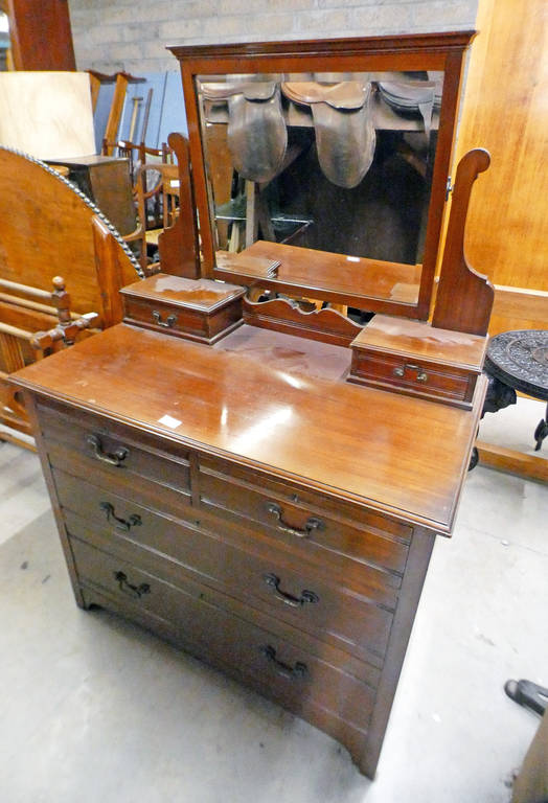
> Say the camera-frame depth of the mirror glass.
1.54 meters
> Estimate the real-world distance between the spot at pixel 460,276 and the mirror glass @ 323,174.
0.43 meters
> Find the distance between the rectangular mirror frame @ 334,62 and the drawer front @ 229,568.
1.20 meters
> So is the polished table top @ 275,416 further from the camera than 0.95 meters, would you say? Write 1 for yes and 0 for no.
1
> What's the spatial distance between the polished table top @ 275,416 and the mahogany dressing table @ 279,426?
0.04 meters
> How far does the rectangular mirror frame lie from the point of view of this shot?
1.38 meters
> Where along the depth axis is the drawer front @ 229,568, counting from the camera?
1.49 meters
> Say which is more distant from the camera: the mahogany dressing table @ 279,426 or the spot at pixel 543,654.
the spot at pixel 543,654
